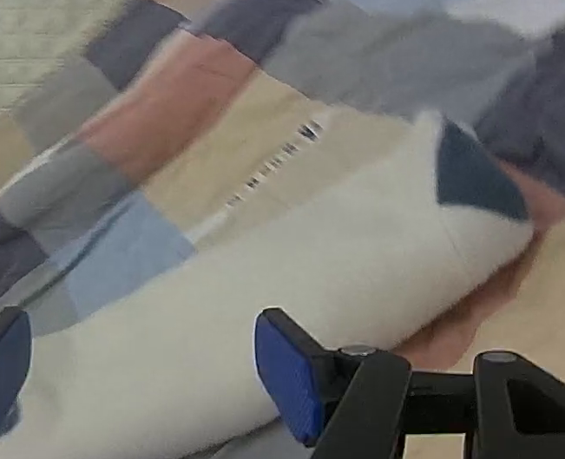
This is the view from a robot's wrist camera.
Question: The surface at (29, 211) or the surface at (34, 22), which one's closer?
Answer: surface at (29, 211)

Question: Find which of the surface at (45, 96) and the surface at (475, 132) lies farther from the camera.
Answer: surface at (45, 96)

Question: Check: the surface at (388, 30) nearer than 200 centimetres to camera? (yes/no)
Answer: yes

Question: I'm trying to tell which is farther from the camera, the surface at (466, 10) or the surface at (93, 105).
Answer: surface at (93, 105)

